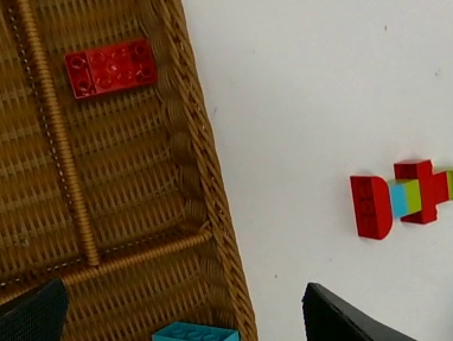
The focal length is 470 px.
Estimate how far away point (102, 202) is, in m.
0.37
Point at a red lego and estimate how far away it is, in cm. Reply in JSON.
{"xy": [120, 67], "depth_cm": 34.3}
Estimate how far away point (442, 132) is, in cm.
50.0
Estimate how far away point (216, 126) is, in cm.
40.4
